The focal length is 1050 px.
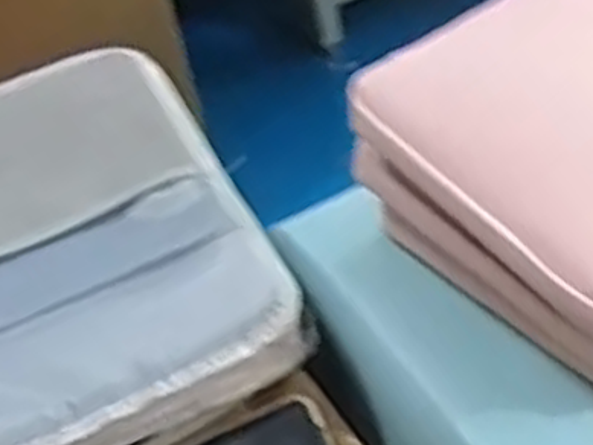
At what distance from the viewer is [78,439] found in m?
0.52

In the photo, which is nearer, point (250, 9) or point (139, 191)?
point (139, 191)

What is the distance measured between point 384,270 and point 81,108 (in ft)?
0.73

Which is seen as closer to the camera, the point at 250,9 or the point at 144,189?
the point at 144,189

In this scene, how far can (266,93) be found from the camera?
6.384 ft

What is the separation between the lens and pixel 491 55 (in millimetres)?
562

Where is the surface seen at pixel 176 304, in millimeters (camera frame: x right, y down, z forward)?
(-61, 43, 561)

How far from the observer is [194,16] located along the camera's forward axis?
5.927 feet

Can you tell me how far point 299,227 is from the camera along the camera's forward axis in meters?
0.61

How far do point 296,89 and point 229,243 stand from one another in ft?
4.62

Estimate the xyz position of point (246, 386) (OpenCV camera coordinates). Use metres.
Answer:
(-0.025, 0.084, 0.547)

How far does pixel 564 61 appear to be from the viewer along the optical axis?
1.850ft

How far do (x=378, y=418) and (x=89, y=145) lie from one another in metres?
0.24

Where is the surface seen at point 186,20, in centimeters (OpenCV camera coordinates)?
(-17.7, -33.4, 180.8)

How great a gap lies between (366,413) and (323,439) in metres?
0.09

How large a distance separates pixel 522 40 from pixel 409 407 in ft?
0.70

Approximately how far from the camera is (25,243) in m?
0.61

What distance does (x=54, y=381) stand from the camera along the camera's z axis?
54.2 cm

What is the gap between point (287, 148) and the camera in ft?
6.58

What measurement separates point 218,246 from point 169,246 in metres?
0.03
